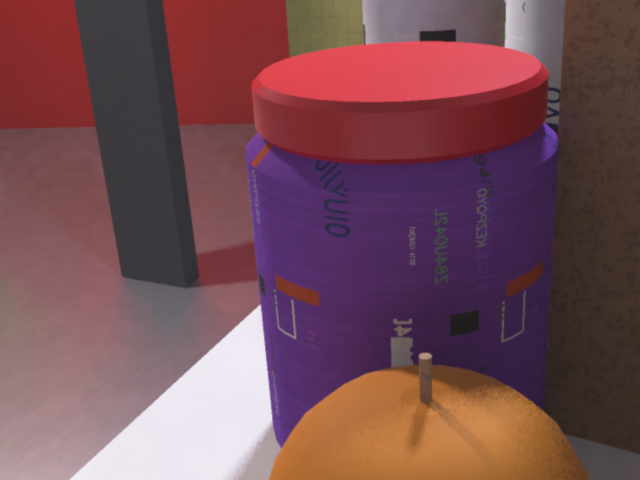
[request] Depth of the jar at column 401, row 216 from the viewer?
[reply] 19.0 centimetres
[request] Point column 382, row 306 or point column 35, row 314: which one is farther away from the camera?
[reply] Point column 35, row 314
[request] point column 633, row 190 further than 40 centimetres from cam
[reply] No
[request] whats closer to the camera point column 141, row 201 or point column 503, row 366
[reply] Point column 503, row 366
[request] Estimate the distance from the camera to point column 48, row 261.
[reply] 234.9 centimetres
